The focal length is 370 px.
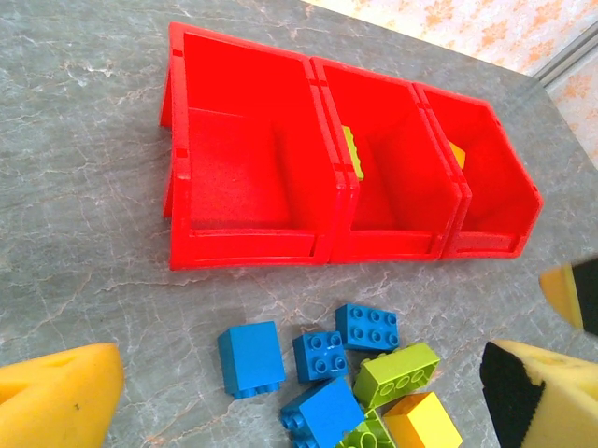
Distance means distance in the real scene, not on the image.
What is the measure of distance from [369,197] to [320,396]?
0.212 metres

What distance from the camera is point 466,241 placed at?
0.350 meters

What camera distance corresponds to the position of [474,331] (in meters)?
0.361

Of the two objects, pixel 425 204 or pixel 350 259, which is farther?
pixel 425 204

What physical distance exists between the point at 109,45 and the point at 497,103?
23.65 inches

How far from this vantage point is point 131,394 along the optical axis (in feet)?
0.730

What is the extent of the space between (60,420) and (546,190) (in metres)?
0.652

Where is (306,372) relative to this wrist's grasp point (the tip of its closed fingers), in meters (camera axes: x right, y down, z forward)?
(0.008, 0.069, 0.163)

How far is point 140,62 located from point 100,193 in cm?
15.2

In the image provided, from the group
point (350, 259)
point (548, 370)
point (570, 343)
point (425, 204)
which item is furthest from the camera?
point (570, 343)

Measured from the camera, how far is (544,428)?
0.069 metres

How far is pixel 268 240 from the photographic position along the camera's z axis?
0.859 ft

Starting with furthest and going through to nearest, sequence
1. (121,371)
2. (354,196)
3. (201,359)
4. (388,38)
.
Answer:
1. (388,38)
2. (354,196)
3. (201,359)
4. (121,371)

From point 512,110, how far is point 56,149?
0.688 m

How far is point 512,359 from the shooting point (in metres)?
0.078

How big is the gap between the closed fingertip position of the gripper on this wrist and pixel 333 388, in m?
0.169

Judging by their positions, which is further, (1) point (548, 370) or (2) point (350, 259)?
(2) point (350, 259)

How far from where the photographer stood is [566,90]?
0.764m

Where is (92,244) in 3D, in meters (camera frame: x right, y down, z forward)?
(-0.140, 0.013, 0.254)

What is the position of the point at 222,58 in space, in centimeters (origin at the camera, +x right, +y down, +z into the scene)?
(-5.8, -13.6, 29.8)

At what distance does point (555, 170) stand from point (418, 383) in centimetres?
50.1

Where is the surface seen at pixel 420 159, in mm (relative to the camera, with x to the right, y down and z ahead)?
(121, -63, 353)

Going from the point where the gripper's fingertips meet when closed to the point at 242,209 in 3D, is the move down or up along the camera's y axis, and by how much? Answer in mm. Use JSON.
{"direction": "up", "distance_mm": 48}

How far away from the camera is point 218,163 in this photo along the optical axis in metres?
0.326

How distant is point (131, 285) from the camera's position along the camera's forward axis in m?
0.252

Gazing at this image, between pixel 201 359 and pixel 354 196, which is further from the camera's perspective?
pixel 354 196

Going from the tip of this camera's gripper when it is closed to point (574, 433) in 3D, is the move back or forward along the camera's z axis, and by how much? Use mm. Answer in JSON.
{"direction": "back", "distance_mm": 32}
